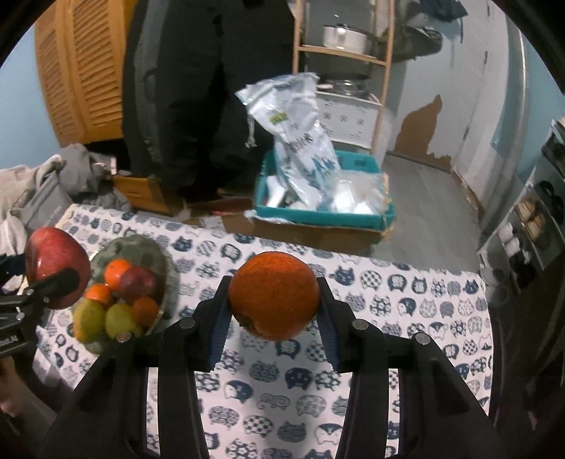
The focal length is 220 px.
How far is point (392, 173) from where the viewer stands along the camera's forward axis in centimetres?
126.1

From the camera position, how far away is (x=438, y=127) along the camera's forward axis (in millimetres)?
1130

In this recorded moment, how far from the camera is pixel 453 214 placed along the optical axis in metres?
1.02

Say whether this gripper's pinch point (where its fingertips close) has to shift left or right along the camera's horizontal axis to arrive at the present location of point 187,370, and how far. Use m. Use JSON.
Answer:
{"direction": "left", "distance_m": 0.028}

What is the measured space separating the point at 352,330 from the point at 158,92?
602mm

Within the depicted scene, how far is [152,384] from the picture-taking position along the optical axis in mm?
222

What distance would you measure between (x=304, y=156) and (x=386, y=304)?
37.5 centimetres

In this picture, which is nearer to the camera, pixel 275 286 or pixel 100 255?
pixel 275 286

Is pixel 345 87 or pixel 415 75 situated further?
pixel 415 75

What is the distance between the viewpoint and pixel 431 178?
4.133 feet

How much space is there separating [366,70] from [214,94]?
67.0 cm

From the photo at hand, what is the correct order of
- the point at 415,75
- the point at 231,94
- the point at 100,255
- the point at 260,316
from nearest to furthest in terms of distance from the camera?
1. the point at 260,316
2. the point at 100,255
3. the point at 231,94
4. the point at 415,75

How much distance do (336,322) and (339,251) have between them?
1.762 feet

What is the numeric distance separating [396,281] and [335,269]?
0.12 meters

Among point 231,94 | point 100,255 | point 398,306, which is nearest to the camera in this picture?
point 398,306

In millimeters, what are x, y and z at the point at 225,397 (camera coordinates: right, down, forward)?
(-67, 236, 232)

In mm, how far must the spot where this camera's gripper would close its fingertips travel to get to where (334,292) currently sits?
240

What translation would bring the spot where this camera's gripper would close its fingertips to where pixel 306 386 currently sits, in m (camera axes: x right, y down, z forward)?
(0.047, 0.193, 0.123)

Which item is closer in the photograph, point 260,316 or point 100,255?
point 260,316

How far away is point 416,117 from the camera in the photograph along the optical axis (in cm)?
114.7

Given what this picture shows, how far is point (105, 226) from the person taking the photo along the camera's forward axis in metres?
0.43

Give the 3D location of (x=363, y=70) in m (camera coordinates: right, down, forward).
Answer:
(0.381, -0.669, 0.686)

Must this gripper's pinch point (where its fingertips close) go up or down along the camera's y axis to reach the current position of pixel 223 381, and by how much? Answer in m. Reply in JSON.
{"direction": "down", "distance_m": 0.180}

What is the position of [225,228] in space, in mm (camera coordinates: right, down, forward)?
(-168, 1, 753)

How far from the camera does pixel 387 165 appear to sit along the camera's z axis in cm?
132.6

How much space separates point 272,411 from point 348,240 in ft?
1.46

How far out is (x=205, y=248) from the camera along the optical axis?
386 mm
